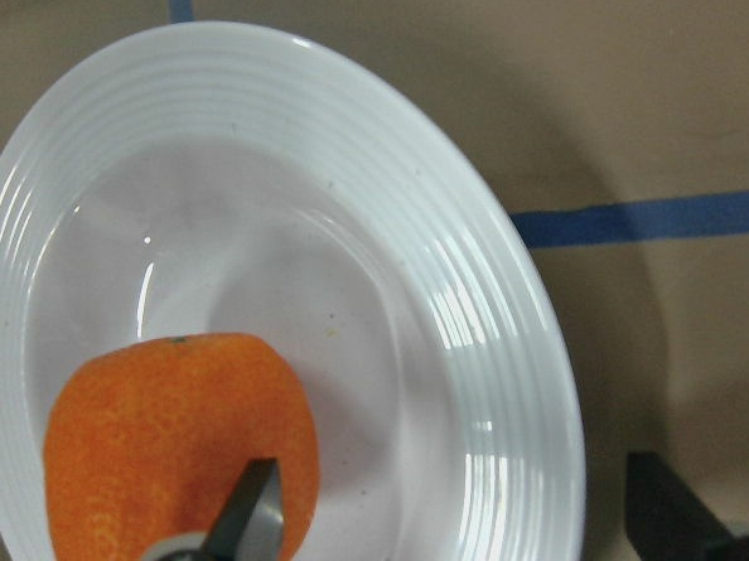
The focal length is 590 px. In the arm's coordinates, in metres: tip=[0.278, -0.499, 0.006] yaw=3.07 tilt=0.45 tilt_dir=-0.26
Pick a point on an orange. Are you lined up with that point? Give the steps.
Orange: pixel (158, 422)
Where the gripper would land: (449, 469)
Offset right in the image ≈ -0.052 m
Offset up in the image ≈ 0.022 m
Image right, in the arm's axes = (cos(yaw), sin(yaw)) = (cos(3.07), sin(3.07)) = (-0.997, 0.072)
Image up, in the arm's axes = (-sin(yaw), cos(yaw)) = (-0.072, -0.997)
Move = offset right * image right + offset up * image up = -0.052 * (-0.997, 0.072) + 0.022 * (-0.072, -0.997) = (0.050, -0.026) m
Target = tip + move = (0.278, -0.499) + (0.050, -0.026) = (0.328, -0.525) m
Length of the move = sqrt(0.050^2 + (-0.026)^2) = 0.056 m
Lined up (within 0.02 m)? 0.056 >= 0.02, so no
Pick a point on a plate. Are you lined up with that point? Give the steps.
Plate: pixel (217, 175)
Where the gripper would land: (449, 469)
Offset right in the image ≈ -0.065 m
Offset up in the image ≈ 0.084 m
Image right, in the arm's axes = (cos(yaw), sin(yaw)) = (cos(3.07), sin(3.07)) = (-0.997, 0.072)
Image up, in the arm's axes = (-sin(yaw), cos(yaw)) = (-0.072, -0.997)
Move = offset right * image right + offset up * image up = -0.065 * (-0.997, 0.072) + 0.084 * (-0.072, -0.997) = (0.059, -0.088) m
Target = tip + move = (0.278, -0.499) + (0.059, -0.088) = (0.337, -0.587) m
Length of the move = sqrt(0.059^2 + (-0.088)^2) = 0.106 m
Lined up (within 0.02 m)? 0.106 >= 0.02, so no
